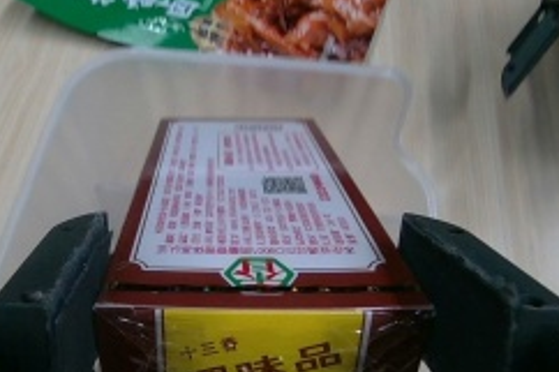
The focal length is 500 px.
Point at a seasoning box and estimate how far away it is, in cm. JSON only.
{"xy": [262, 308], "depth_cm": 8.1}
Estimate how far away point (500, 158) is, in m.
0.269
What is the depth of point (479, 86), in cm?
29.3
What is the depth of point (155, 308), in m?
0.080
